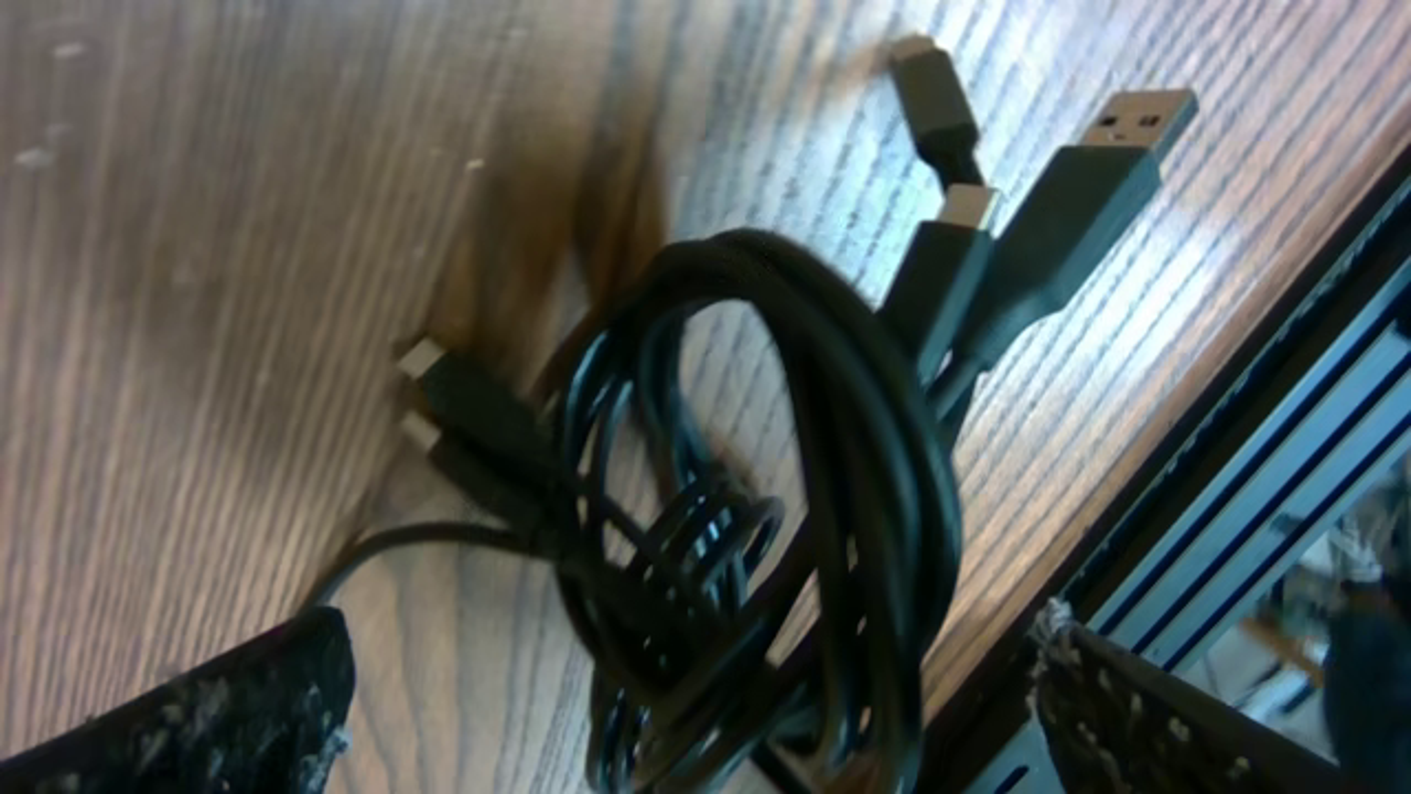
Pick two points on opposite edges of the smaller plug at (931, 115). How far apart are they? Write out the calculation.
True span: about 1.0 cm
Edge pixels: (909, 124), (966, 102)
Span in the image = sqrt((966 - 909)^2 + (124 - 102)^2) = 61 px
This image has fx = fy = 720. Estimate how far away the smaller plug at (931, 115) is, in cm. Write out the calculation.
Depth = focal length * true span / span in the image = 720 * 1.0 / 61 = 11.8 cm
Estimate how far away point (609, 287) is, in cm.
15.6
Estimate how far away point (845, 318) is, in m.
0.093
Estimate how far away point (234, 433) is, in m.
0.155
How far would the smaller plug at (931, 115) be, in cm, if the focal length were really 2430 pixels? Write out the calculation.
Depth = focal length * true span / span in the image = 2430 * 1.0 / 61 = 39.8 cm
